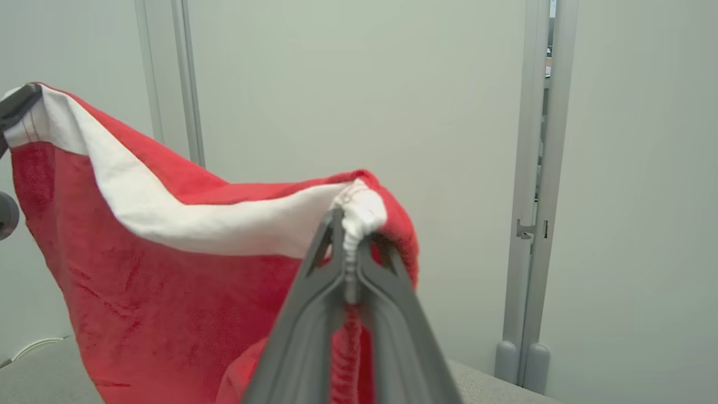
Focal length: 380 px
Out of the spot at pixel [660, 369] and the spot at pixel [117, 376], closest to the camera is the spot at pixel [117, 376].
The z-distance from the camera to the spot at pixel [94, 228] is twenty-two centimetres.
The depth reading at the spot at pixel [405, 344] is six centimetres.
